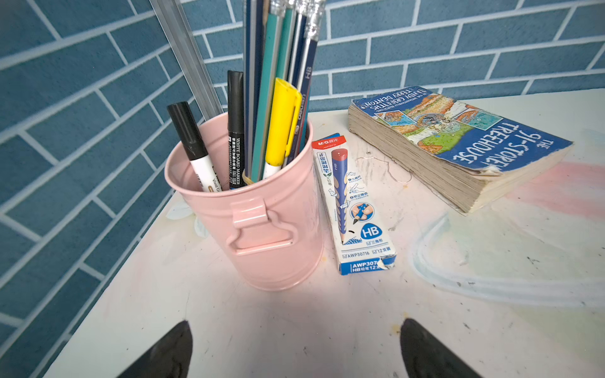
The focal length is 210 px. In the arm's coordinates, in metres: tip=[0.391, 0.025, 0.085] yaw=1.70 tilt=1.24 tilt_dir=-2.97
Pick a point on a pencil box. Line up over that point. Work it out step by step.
Pencil box: pixel (364, 247)
Going straight down, the gripper lands at: (311, 359)
Gap right in the picture ≈ 0.052 m
Gap up in the picture ≈ 0.073 m
Picture right, in the arm's axes = (cos(yaw), sin(yaw)) = (cos(1.70), sin(1.70)) = (-0.129, 0.992)
Picture up, in the arm's axes = (-sin(yaw), cos(yaw)) = (-0.992, -0.129)
Move = gap right × picture right + gap up × picture up = 0.052 × (-0.129, 0.992) + 0.073 × (-0.992, -0.129) = (-0.079, 0.042) m
New position = tip + move = (0.391, 0.025) + (-0.079, 0.042) = (0.312, 0.067) m
Length of the move = √((-0.079)² + 0.042²) = 0.089 m
Lined up to begin with (within 0.02 m)? 0.089 ≥ 0.02, so no
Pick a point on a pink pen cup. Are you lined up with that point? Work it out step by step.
Pink pen cup: pixel (261, 219)
Going straight down, the gripper lands at: (311, 359)
Gap right in the picture ≈ -0.017 m
Gap up in the picture ≈ 0.043 m
Picture right, in the arm's axes = (cos(yaw), sin(yaw)) = (cos(1.70), sin(1.70)) = (-0.129, 0.992)
Picture up, in the arm's axes = (-sin(yaw), cos(yaw)) = (-0.992, -0.129)
Move = gap right × picture right + gap up × picture up = -0.017 × (-0.129, 0.992) + 0.043 × (-0.992, -0.129) = (-0.040, -0.022) m
New position = tip + move = (0.391, 0.025) + (-0.040, -0.022) = (0.351, 0.003) m
Length of the move = √((-0.040)² + (-0.022)²) = 0.046 m
Lined up (within 0.02 m)? 0.046 ≥ 0.02, so no
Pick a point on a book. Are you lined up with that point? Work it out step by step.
Book: pixel (471, 152)
Going straight down, the gripper lands at: (311, 359)
Gap right in the picture ≈ 0.171 m
Gap up in the picture ≈ 0.149 m
Picture right, in the arm's axes = (cos(yaw), sin(yaw)) = (cos(1.70), sin(1.70)) = (-0.129, 0.992)
Picture up, in the arm's axes = (-sin(yaw), cos(yaw)) = (-0.992, -0.129)
Move = gap right × picture right + gap up × picture up = 0.171 × (-0.129, 0.992) + 0.149 × (-0.992, -0.129) = (-0.170, 0.150) m
New position = tip + move = (0.391, 0.025) + (-0.170, 0.150) = (0.221, 0.175) m
Length of the move = √((-0.170)² + 0.150²) = 0.227 m
Lined up (within 0.02 m)? 0.227 ≥ 0.02, so no
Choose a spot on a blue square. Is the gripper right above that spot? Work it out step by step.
Blue square: pixel (68, 129)
Going straight down, the gripper lands at: (311, 359)
Gap right in the picture ≈ -0.256 m
Gap up in the picture ≈ 0.194 m
Picture right, in the arm's axes = (cos(yaw), sin(yaw)) = (cos(1.70), sin(1.70)) = (-0.129, 0.992)
Picture up, in the arm's axes = (-sin(yaw), cos(yaw)) = (-0.992, -0.129)
Move = gap right × picture right + gap up × picture up = -0.256 × (-0.129, 0.992) + 0.194 × (-0.992, -0.129) = (-0.159, -0.279) m
New position = tip + move = (0.391, 0.025) + (-0.159, -0.279) = (0.232, -0.254) m
Length of the move = √((-0.159)² + (-0.279)²) = 0.321 m
Lined up (within 0.02 m)? 0.321 ≥ 0.02, so no
